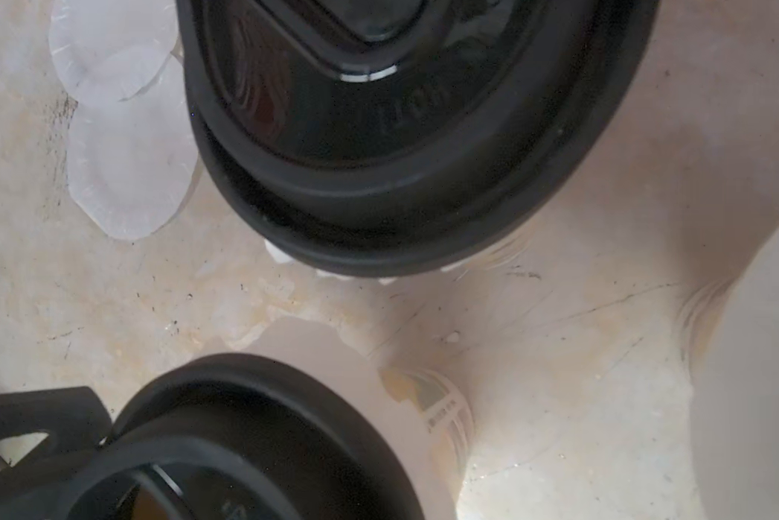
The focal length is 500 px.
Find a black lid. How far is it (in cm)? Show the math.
Pixel: (411, 69)
Opposite edges: (187, 84), (626, 84)
Size in pixels = 626 − 187 = 439 px
Physical size ≈ 7.5 cm
Depth = focal length × physical size / size in pixels = 500 × 7.5 / 439 = 8.5 cm
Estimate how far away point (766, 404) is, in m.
0.076
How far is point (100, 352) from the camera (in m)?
0.350
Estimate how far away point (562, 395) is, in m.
0.239
